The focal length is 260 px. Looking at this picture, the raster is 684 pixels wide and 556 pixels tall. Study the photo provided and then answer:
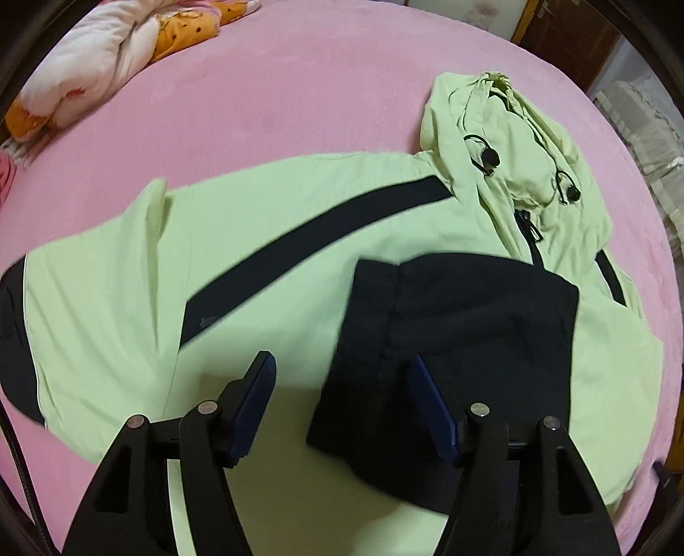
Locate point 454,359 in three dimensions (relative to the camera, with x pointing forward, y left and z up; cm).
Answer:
(12.6, -6.0, -3.6)

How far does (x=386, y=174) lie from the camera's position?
17.2 cm

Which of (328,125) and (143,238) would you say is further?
(328,125)

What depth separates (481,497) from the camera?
0.127 feet

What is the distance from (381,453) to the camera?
11.0cm

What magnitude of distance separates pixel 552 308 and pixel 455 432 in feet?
0.440

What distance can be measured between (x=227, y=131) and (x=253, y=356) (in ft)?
0.675

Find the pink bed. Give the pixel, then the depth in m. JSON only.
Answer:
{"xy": [278, 106], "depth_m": 0.213}

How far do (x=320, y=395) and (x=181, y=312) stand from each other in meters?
0.091

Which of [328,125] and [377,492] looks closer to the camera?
[377,492]

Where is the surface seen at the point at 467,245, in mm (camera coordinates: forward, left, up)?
(157, -83, 29)

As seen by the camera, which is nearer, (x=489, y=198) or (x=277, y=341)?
(x=277, y=341)

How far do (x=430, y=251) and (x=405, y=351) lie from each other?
63mm

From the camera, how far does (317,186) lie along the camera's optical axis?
167 millimetres

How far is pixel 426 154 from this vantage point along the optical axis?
0.580 feet

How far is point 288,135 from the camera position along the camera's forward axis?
0.642 ft

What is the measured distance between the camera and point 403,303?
0.433 ft

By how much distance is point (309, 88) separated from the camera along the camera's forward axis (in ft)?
0.746

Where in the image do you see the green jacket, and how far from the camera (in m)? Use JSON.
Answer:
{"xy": [265, 265], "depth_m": 0.144}
